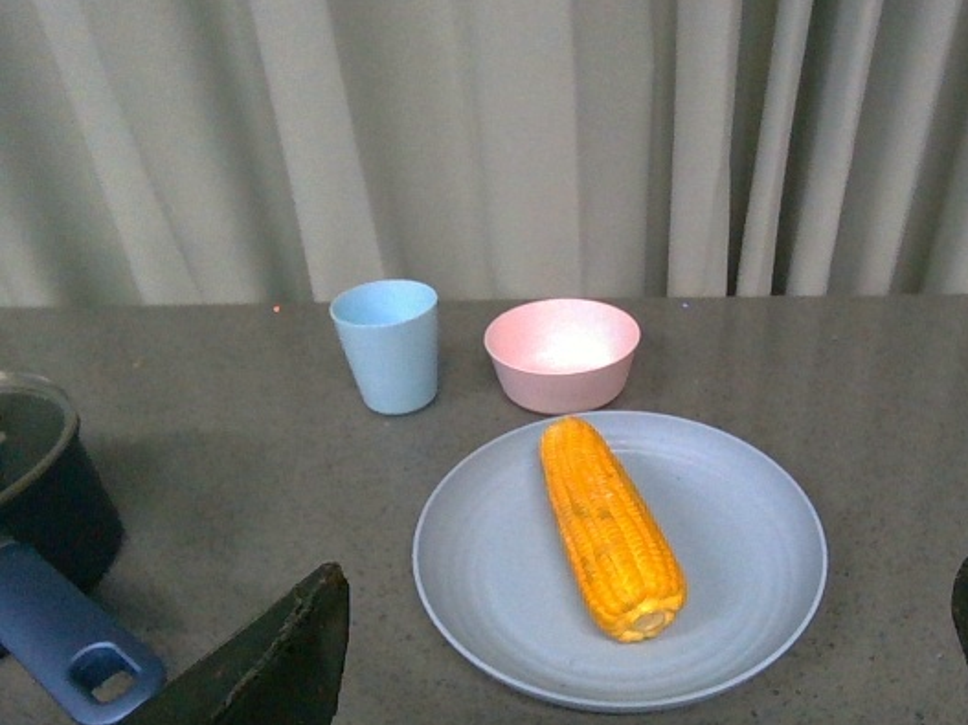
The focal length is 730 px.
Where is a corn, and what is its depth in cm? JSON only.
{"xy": [627, 568], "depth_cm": 35.6}
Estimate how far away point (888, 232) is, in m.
0.697
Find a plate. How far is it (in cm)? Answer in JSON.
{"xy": [496, 586], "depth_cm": 39.8}
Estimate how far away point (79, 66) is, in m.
0.589
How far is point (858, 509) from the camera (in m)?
0.458
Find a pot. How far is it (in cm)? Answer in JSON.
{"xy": [100, 672], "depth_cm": 26.4}
